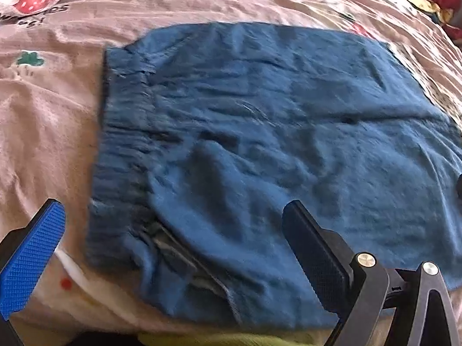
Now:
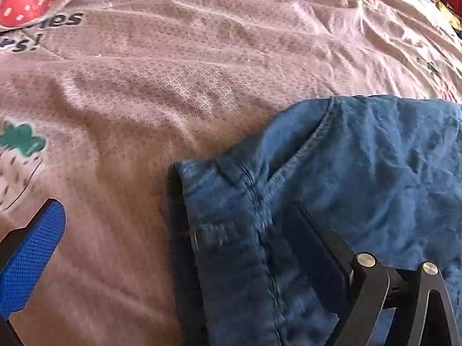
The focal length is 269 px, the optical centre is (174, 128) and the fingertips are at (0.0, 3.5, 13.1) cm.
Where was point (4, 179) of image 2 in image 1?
[20, 76]
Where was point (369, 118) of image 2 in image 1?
[238, 30]
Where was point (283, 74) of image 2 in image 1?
[183, 19]
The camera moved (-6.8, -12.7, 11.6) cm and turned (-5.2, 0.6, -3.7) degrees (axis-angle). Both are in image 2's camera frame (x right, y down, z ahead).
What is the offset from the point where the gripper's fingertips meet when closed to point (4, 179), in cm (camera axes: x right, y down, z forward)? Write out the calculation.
Match in image 1: (20, 76)
Lens distortion: too large to triangulate
Depth by eye ≈ 13.8 cm
Right of the camera ≈ -10.4 cm
Down from the camera ≈ 3.1 cm
From the fingertips = (right, down, depth) - fingertips = (-10.4, 3.1, 13.8) - (0.0, 3.5, 13.1) = (-10.4, -0.4, 0.7) cm
Would the fingertips close on that exact spot? no
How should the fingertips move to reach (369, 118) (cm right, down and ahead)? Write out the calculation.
Match in image 1: (238, 30)
Lens distortion: too large to triangulate
Depth by eye ≈ 16.5 cm
Right of the camera ≈ 14.9 cm
Down from the camera ≈ -0.8 cm
From the fingertips = (right, down, depth) - fingertips = (14.9, -0.8, 16.5) - (0.0, 3.5, 13.1) = (14.9, -4.3, 3.4) cm
Would the fingertips close on that exact spot? no
